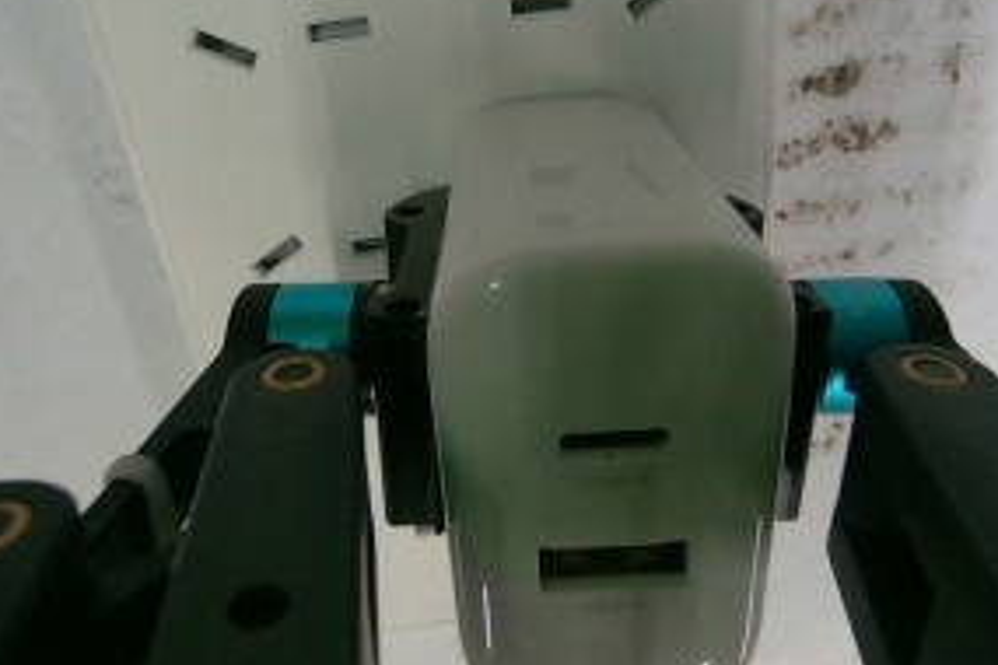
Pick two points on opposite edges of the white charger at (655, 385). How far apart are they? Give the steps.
True span ≈ 3.1 cm
Endpoints: (432, 385), (793, 385)
Span in the image = 793 − 432 = 361 px
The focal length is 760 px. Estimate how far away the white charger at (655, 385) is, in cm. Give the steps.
Distance from the camera = focal length × true span ÷ span in the image = 760 × 3.1 ÷ 361 = 6.5 cm
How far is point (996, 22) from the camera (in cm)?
12.8
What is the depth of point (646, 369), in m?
0.064
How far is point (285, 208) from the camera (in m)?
0.103
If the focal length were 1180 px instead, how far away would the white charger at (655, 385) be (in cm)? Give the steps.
Distance from the camera = focal length × true span ÷ span in the image = 1180 × 3.1 ÷ 361 = 10.1 cm
